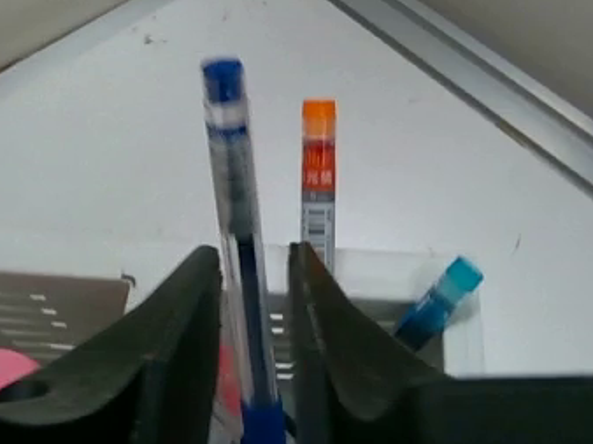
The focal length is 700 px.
- Measure how far the blue pen at (241, 269) is from the gripper's fingertips. I need it in mm. Leave out the unit.
= 7
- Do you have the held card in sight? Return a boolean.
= False
